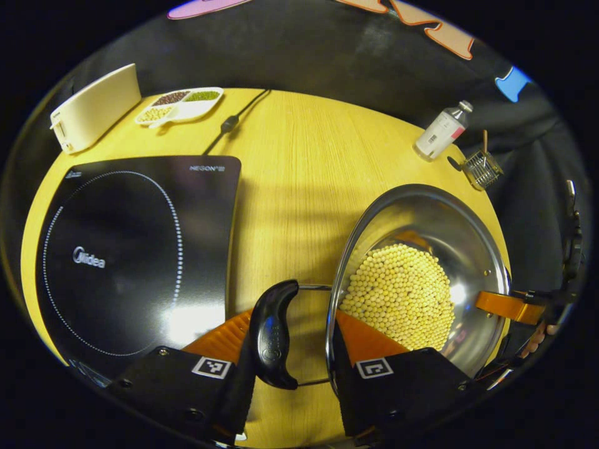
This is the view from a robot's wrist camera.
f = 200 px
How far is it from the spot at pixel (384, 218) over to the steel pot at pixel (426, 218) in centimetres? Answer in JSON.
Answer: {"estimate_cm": 5.8}
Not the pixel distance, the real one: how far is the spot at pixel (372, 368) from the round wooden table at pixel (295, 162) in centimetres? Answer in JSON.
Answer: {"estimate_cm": 24.9}
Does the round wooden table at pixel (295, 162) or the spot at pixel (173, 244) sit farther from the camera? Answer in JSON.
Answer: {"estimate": "round wooden table at pixel (295, 162)"}
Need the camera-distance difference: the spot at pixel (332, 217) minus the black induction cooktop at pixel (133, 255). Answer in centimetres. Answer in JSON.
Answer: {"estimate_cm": 11.3}
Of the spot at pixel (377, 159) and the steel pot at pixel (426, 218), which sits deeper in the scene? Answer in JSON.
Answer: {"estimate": "spot at pixel (377, 159)"}
